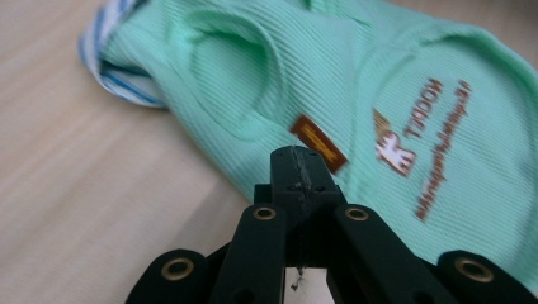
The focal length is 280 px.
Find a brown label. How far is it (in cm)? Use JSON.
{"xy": [308, 132], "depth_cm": 13.1}
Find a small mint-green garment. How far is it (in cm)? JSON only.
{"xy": [411, 86], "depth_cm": 16.7}
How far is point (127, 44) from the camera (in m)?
0.13
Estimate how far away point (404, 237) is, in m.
0.13
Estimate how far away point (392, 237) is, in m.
0.06
